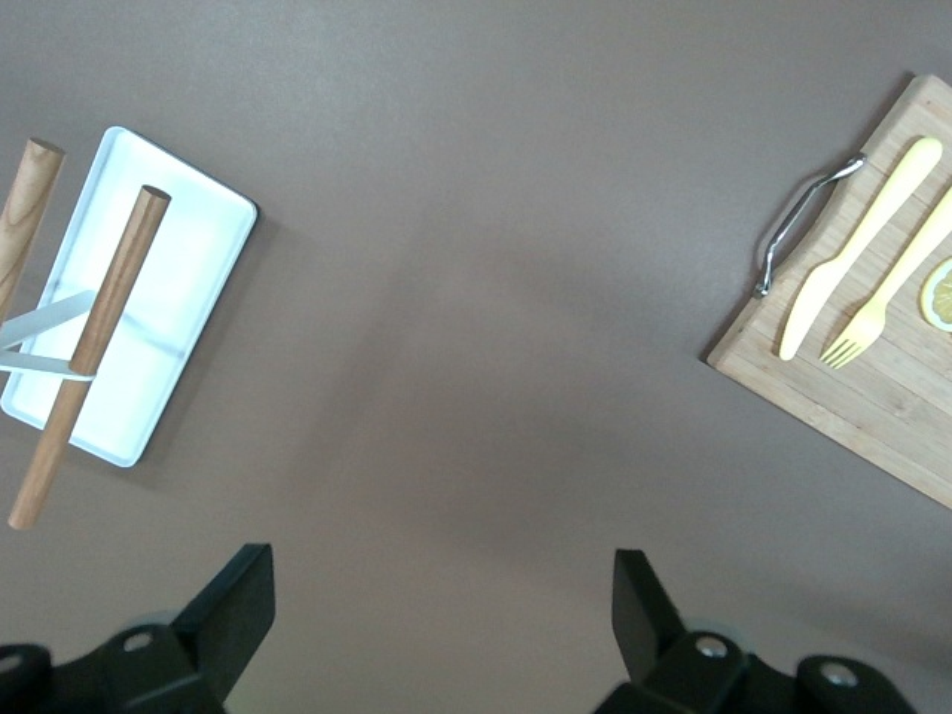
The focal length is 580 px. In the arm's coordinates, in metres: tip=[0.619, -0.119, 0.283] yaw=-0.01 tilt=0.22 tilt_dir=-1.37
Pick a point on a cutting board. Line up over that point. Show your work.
Cutting board: at (884, 405)
Going straight down, the gripper lands at: (448, 335)
Error right in the image: about 0.341 m
Error up in the image: about -0.064 m
Image right, in the arm's axes = (cos(yaw), sin(yaw)) = (cos(-0.01), sin(-0.01)) = (1.000, -0.010)
Image up, in the arm's axes = (-sin(yaw), cos(yaw)) = (0.010, 1.000)
Move = error right * image right + error up * image up = 0.341 * (1.000, -0.010) + (-0.064) * (0.010, 1.000) = (0.340, -0.067) m
Goal = tip + move = (0.619, -0.119) + (0.340, -0.067) = (0.959, -0.186) m
Length of the move = sqrt(0.340^2 + (-0.067)^2) = 0.347 m
Lined up before the move (within 0.02 m)? 0.347 >= 0.02, so no
